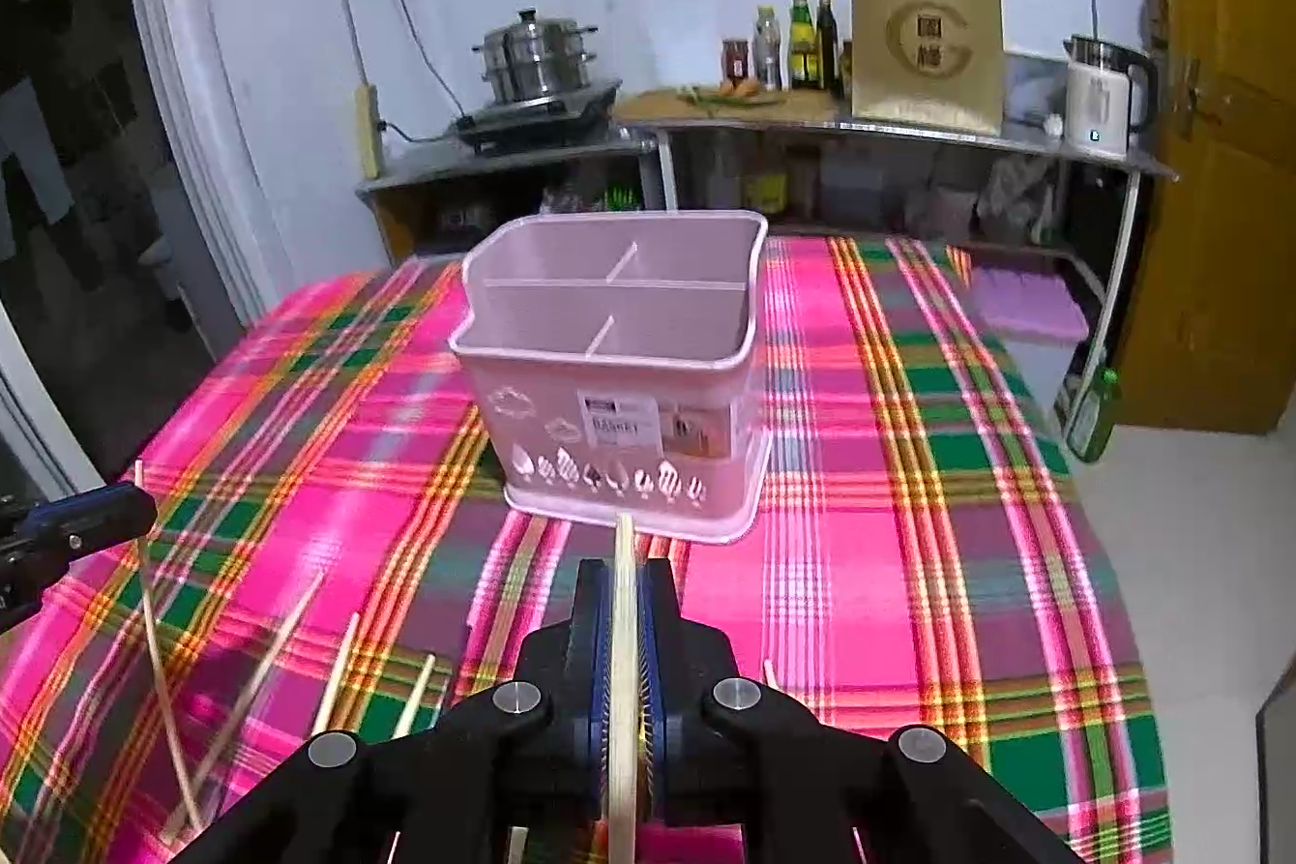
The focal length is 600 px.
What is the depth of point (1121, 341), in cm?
103.0
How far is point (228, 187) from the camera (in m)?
0.976
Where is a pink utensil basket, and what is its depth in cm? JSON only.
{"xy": [592, 345], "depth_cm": 27.8}
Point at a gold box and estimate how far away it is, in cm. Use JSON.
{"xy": [925, 31], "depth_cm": 77.2}
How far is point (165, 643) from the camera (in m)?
0.287
